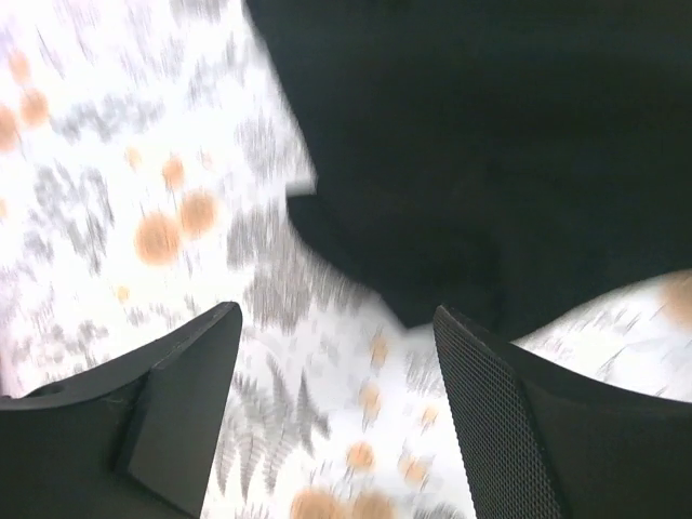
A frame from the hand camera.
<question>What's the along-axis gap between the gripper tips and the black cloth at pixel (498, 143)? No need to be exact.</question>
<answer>15 centimetres</answer>
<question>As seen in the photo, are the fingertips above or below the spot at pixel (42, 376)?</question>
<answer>above</answer>
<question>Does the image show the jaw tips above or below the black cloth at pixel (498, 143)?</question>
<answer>below</answer>
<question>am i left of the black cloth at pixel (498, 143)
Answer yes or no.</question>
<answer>yes</answer>
